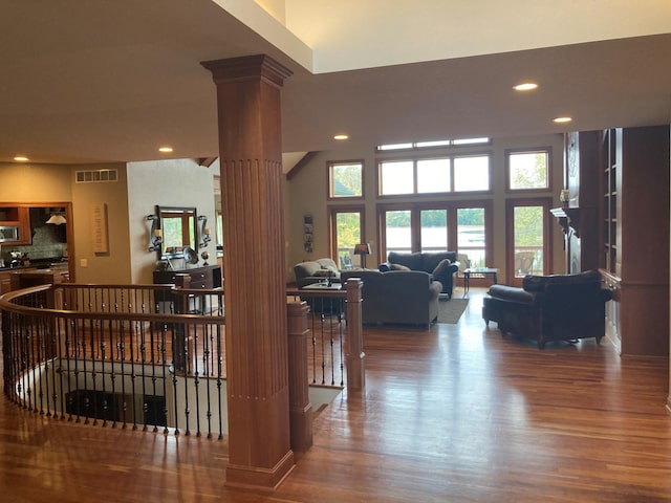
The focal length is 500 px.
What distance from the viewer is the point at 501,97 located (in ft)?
12.9

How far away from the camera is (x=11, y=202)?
24.7 ft

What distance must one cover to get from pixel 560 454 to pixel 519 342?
3252 millimetres

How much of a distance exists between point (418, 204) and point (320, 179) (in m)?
2.82

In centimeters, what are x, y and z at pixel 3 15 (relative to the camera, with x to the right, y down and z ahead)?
(-143, -102, 218)

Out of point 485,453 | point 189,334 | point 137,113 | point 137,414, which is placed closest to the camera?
point 485,453

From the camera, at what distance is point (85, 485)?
312cm

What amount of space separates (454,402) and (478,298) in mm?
6285

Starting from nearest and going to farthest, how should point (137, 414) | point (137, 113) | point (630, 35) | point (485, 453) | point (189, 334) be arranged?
point (630, 35) → point (485, 453) → point (137, 113) → point (189, 334) → point (137, 414)

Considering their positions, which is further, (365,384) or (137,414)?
(137,414)

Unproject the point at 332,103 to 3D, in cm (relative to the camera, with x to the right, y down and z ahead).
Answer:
(-2, -117, 397)

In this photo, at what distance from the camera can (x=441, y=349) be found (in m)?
6.32

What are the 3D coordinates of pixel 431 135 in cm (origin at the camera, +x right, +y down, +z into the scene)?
(106, -128, 556)

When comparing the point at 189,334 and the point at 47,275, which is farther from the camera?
the point at 47,275

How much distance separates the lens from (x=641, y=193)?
18.3 ft

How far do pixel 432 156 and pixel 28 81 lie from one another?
10405 millimetres

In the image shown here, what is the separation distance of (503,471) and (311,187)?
36.8 ft

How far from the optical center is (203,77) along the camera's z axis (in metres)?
3.20

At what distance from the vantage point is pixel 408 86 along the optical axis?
3.52 m

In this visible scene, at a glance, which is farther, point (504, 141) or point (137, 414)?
point (504, 141)

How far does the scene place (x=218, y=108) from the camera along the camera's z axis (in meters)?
2.95

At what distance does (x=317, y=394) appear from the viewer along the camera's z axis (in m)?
5.08

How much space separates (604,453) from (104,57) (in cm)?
398
